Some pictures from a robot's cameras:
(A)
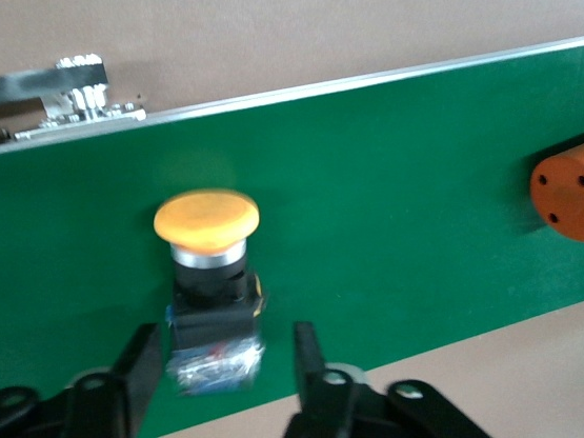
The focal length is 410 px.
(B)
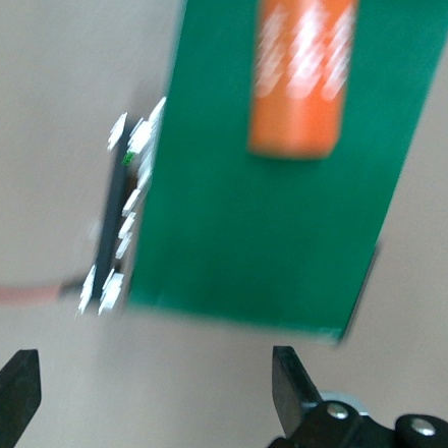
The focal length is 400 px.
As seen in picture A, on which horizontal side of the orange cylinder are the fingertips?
left
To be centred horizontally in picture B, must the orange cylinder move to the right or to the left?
left
